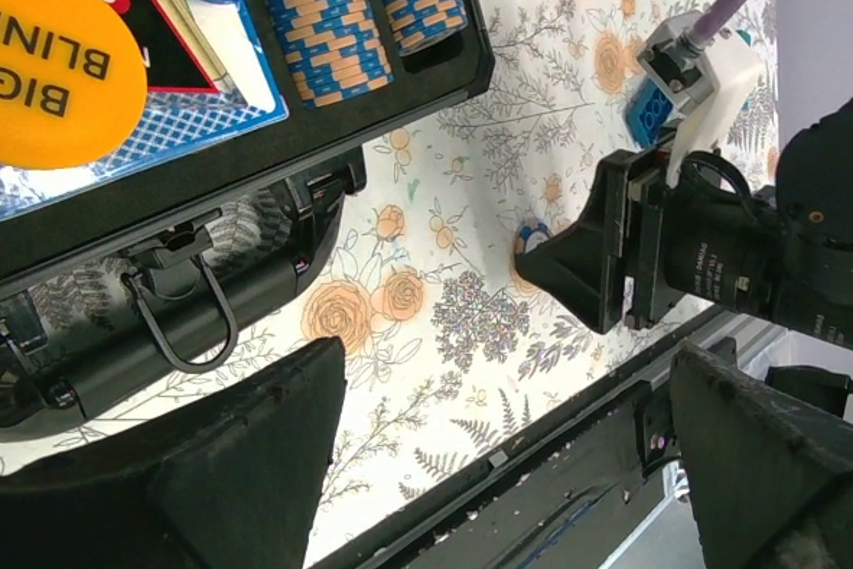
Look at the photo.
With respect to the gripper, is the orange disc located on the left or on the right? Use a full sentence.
To bring the tool in line with the orange disc, nudge it left.
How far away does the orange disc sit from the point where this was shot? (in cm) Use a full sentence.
The picture puts the orange disc at a depth of 14 cm.
